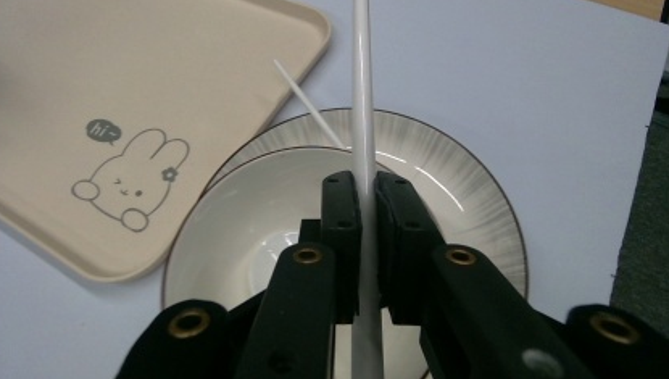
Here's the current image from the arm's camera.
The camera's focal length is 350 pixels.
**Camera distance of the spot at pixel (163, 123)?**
26.3 centimetres.

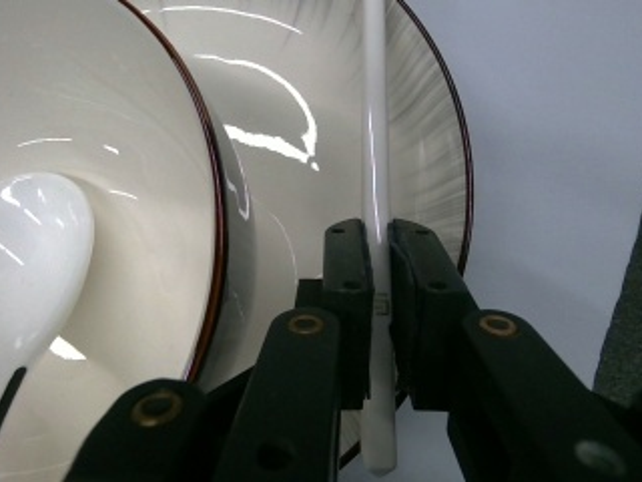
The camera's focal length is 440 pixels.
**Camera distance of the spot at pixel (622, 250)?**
13.5 centimetres.

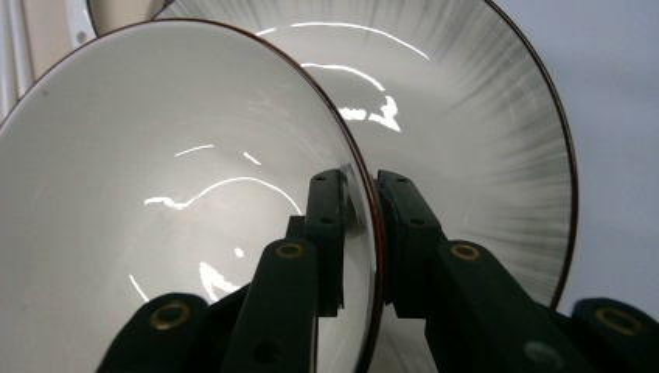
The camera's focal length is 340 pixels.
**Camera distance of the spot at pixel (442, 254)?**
6.8 centimetres.

